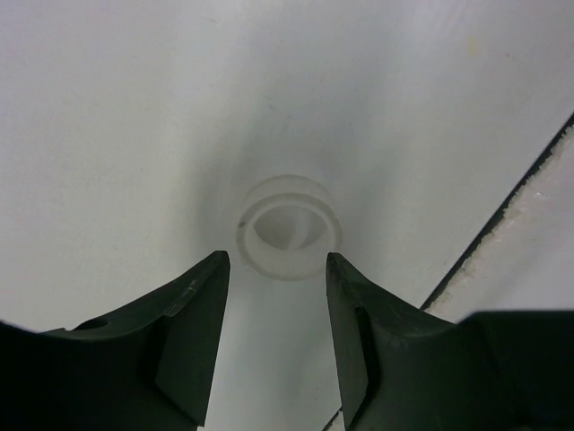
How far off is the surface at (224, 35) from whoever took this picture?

Somewhere near 13.5 cm.

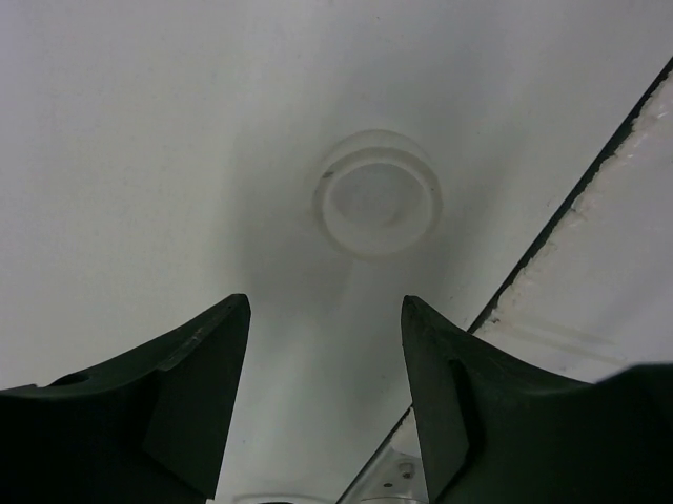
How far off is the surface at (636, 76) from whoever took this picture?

Somewhere near 14.1 cm.

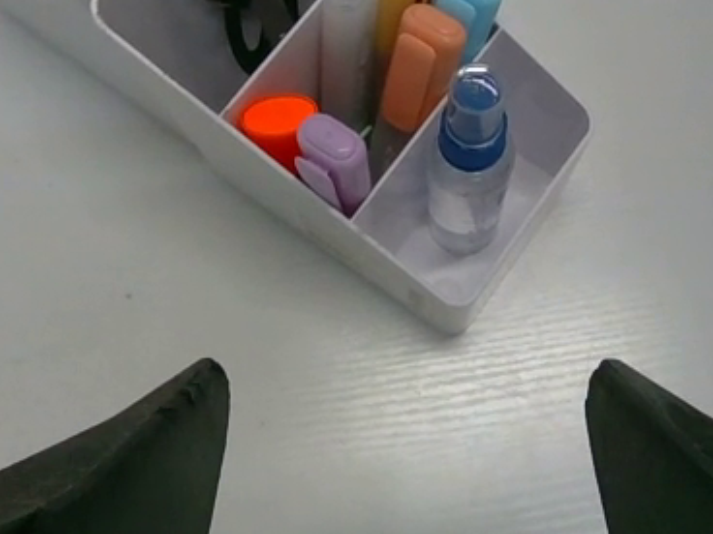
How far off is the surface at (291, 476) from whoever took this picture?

Somewhere near 32.5 cm.

